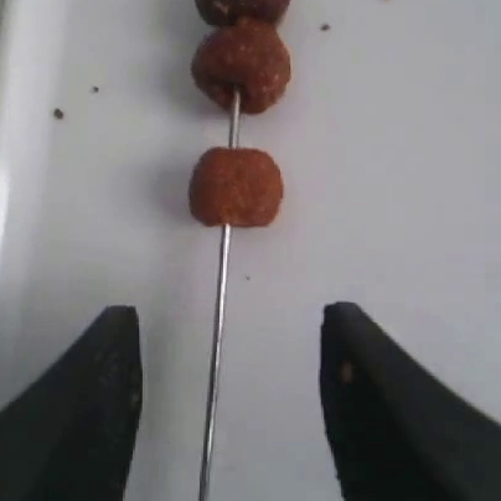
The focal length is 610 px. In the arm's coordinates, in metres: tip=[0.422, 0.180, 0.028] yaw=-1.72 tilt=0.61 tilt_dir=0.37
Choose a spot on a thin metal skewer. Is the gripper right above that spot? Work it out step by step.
Thin metal skewer: pixel (236, 101)
Going straight down, the gripper lands at: (286, 333)
Offset right in the image ≈ -0.010 m
Offset up in the image ≈ 0.061 m
Image right, in the arm's axes = (cos(yaw), sin(yaw)) = (cos(-1.72), sin(-1.72)) = (-0.149, -0.989)
Image up, in the arm's axes = (-sin(yaw), cos(yaw)) = (0.989, -0.149)
Move = offset right * image right + offset up * image up = -0.010 * (-0.149, -0.989) + 0.061 * (0.989, -0.149) = (0.062, 0.001) m
Target = tip + move = (0.422, 0.180) + (0.062, 0.001) = (0.484, 0.181) m
Distance to move = sqrt(0.062^2 + 0.001^2) = 0.062 m
Lined up (within 0.02 m)? 0.062 >= 0.02, so no
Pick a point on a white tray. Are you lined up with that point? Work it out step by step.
White tray: pixel (432, 134)
Going straight down, the gripper lands at: (286, 333)
Offset right in the image ≈ 0.039 m
Offset up in the image ≈ 0.053 m
Image right, in the arm's axes = (cos(yaw), sin(yaw)) = (cos(-1.72), sin(-1.72)) = (-0.149, -0.989)
Image up, in the arm's axes = (-sin(yaw), cos(yaw)) = (0.989, -0.149)
Move = offset right * image right + offset up * image up = 0.039 * (-0.149, -0.989) + 0.053 * (0.989, -0.149) = (0.047, -0.046) m
Target = tip + move = (0.422, 0.180) + (0.047, -0.046) = (0.469, 0.134) m
Distance to move = sqrt(0.047^2 + (-0.046)^2) = 0.066 m
Lined up (within 0.02 m)? 0.066 >= 0.02, so no
